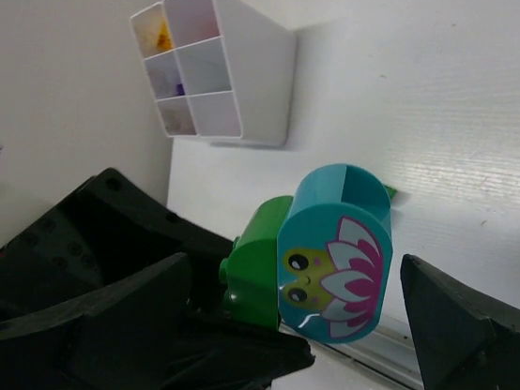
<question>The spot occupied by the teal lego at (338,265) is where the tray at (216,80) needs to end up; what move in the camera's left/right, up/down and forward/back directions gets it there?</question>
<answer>130 mm to the right / 194 mm down / 352 mm back.</answer>
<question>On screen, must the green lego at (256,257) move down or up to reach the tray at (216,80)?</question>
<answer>Up.</answer>
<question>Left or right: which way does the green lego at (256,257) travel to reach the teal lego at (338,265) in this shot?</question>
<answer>Right.</answer>
